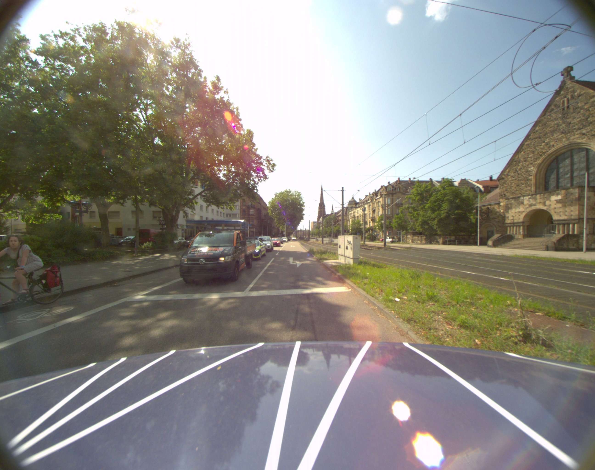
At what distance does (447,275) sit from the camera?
325 inches

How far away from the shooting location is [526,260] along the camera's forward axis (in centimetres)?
1282

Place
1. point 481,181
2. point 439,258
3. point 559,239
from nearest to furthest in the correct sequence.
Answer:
point 439,258 < point 559,239 < point 481,181

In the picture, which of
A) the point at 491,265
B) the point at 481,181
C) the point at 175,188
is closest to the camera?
the point at 491,265

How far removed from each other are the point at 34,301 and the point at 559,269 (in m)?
19.1

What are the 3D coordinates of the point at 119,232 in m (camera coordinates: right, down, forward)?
(-36.42, -1.08, 42.39)

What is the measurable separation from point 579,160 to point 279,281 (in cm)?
3984

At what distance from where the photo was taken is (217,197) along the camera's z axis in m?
23.7

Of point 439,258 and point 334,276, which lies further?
point 439,258

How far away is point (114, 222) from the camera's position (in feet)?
137

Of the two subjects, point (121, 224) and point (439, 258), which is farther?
point (121, 224)

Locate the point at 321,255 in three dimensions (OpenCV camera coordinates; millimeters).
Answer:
(1755, 1432, 16068)

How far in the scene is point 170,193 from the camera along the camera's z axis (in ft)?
53.2

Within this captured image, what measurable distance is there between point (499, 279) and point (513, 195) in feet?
118

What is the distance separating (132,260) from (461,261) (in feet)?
69.3

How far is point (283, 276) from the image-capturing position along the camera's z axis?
28.9ft

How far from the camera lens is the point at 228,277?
275 inches

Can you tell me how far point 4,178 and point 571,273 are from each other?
38.8 metres

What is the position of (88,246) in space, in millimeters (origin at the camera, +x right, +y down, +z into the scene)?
(-12194, 557, 12150)

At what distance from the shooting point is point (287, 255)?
59.4ft

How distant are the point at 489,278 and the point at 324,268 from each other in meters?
6.40

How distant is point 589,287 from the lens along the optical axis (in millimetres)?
6430

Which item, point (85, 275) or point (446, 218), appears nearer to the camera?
point (85, 275)
